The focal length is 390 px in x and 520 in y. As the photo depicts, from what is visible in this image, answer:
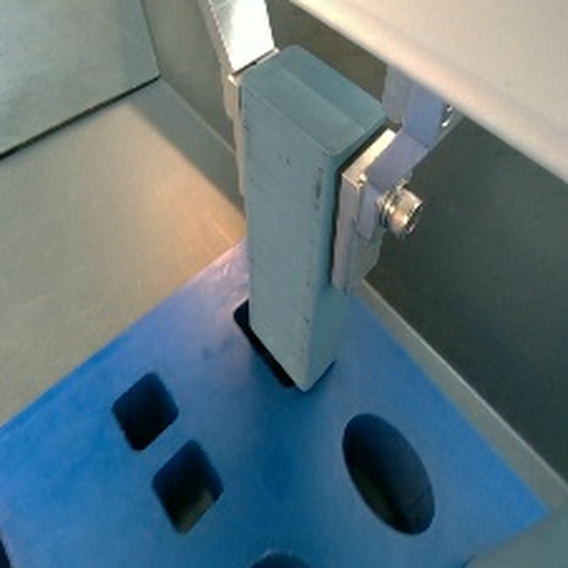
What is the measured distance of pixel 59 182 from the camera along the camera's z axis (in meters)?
0.305

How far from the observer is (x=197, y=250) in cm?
28.5

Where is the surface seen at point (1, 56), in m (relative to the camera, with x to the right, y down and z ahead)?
(-0.222, -0.134, 0.311)

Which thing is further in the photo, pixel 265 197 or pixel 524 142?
pixel 265 197

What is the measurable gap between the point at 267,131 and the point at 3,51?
0.308 m

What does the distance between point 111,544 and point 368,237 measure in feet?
0.419

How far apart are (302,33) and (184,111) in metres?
0.137

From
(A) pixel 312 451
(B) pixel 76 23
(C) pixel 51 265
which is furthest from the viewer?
(B) pixel 76 23

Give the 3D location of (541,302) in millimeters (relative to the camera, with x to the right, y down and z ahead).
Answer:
(143, 8, 214)

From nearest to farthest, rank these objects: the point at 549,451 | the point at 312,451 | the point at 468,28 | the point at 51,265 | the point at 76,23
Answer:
the point at 468,28 < the point at 312,451 < the point at 549,451 < the point at 51,265 < the point at 76,23

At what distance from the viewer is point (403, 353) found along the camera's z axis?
0.200m

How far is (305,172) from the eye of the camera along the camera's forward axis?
0.114m

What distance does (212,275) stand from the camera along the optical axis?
21.3 cm

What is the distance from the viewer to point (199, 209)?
304 millimetres

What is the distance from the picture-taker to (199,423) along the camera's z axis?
17.2cm

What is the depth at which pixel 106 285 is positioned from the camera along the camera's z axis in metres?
0.264

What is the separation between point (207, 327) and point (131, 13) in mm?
285

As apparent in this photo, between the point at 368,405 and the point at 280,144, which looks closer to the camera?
the point at 280,144

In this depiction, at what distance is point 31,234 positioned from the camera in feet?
0.910

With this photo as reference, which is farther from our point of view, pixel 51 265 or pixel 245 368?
pixel 51 265

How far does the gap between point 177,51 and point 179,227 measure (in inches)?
5.63

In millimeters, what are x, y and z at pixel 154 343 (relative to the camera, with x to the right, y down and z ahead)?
(-63, 22, 190)
